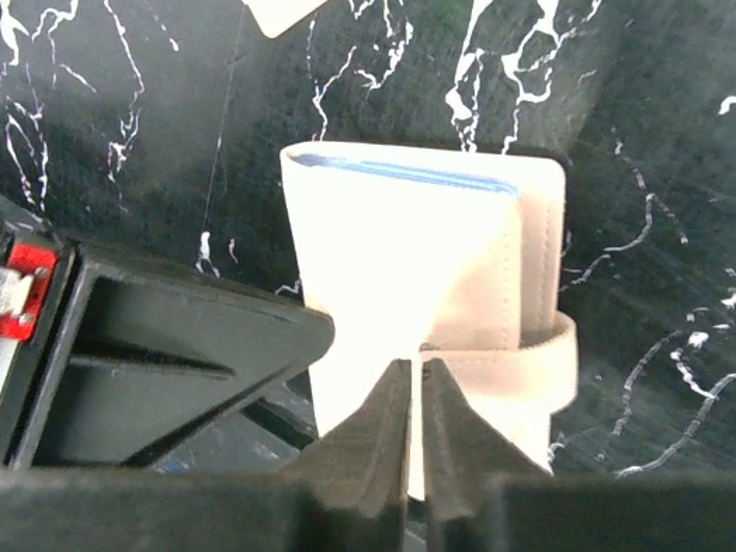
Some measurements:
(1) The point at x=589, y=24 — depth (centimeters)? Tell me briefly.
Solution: Seen from the camera, the point at x=589, y=24 lies at a depth of 13.1 centimeters.
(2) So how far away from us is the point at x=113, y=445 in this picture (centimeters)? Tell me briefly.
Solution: From where the picture was taken, the point at x=113, y=445 is about 16.0 centimeters away.
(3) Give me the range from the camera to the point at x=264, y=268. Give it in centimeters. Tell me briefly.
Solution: In this image, the depth of the point at x=264, y=268 is roughly 21.2 centimeters.
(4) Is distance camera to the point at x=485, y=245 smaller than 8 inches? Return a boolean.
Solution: true
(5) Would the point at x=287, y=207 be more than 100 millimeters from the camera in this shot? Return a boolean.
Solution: true
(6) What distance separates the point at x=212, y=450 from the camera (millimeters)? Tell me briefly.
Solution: The point at x=212, y=450 has a depth from the camera of 283 millimeters.
